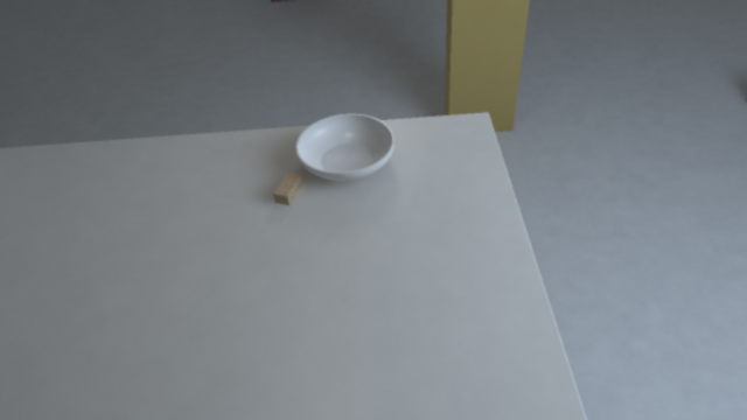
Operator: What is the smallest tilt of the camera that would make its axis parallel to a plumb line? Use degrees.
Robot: 47°.
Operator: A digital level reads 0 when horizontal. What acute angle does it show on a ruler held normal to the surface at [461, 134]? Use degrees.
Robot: 90°.
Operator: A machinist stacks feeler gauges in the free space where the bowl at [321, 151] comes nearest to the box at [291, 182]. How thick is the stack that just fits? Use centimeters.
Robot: 1.2 cm.
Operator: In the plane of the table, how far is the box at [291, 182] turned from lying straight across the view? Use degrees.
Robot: 71°.
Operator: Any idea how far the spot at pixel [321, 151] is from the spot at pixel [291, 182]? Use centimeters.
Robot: 11.3 cm.
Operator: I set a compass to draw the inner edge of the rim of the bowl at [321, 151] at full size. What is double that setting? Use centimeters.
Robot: 16.7 cm.
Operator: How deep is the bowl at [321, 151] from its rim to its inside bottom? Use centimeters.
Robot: 4.0 cm.
